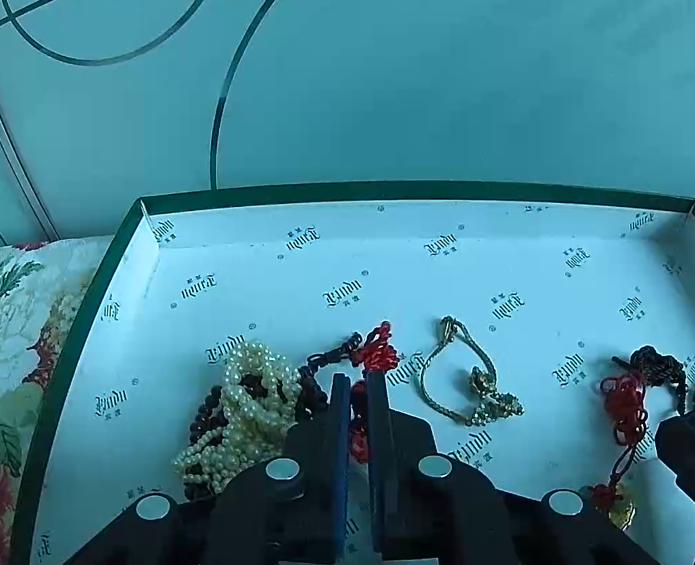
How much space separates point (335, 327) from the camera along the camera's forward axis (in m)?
0.184

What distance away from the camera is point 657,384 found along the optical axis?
150 millimetres

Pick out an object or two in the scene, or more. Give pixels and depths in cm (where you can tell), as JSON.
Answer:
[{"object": "green-rimmed box", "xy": [81, 317], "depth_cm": 15.1}, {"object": "red knotted cord charm", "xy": [380, 349]}, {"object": "pearl strand", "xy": [252, 399]}, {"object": "gold chain bracelet", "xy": [467, 382]}]

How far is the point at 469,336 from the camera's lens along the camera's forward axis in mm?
175

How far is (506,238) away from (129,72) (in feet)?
0.774

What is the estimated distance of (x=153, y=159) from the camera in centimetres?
24.3

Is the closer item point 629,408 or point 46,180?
point 629,408

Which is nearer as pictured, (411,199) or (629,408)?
(629,408)

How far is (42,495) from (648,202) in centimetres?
32.5

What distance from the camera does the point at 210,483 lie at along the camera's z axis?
12.0 cm

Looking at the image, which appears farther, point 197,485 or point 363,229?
point 363,229

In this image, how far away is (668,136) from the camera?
22.6cm

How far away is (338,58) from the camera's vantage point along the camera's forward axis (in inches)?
7.98

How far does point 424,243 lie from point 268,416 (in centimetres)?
12.5

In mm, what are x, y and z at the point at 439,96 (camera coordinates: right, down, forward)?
(52, -106, 219)

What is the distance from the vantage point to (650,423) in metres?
0.141

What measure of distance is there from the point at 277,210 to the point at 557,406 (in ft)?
0.521

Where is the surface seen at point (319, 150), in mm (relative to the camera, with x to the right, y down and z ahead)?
(-17, -80, 245)
